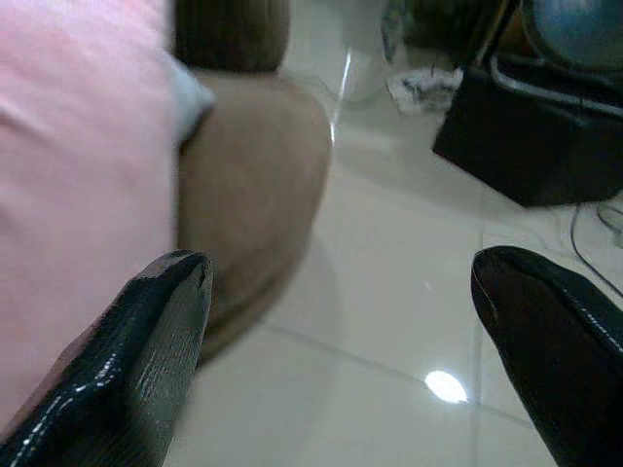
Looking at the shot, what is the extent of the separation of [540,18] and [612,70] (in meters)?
0.236

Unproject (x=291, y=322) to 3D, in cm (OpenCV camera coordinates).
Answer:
(-3.8, 21.9, 92.1)

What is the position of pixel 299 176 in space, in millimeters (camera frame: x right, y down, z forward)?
(-15, -88, 675)

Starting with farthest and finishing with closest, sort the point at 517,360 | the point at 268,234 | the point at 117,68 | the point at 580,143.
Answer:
the point at 580,143
the point at 268,234
the point at 117,68
the point at 517,360

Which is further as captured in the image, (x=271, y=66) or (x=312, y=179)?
(x=271, y=66)

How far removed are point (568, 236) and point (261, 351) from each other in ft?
3.317

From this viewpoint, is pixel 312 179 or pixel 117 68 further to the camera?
pixel 312 179

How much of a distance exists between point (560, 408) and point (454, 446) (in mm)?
853

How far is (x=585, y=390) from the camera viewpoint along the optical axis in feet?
0.217

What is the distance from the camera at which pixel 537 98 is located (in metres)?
1.122

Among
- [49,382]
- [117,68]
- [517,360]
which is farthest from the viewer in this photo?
[117,68]

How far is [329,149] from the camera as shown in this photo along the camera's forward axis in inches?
30.67

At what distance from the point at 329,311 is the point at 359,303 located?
81 mm

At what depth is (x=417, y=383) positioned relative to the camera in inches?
33.95

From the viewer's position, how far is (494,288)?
0.093m

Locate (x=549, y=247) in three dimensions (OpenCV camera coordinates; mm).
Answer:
(725, 58, 1184)

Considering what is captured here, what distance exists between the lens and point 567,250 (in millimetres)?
1184

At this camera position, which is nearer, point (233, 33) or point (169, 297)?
point (169, 297)

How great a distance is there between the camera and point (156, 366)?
6.7 centimetres

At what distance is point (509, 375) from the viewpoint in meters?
0.090

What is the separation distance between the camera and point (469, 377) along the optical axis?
882mm

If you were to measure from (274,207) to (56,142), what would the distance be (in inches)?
16.58
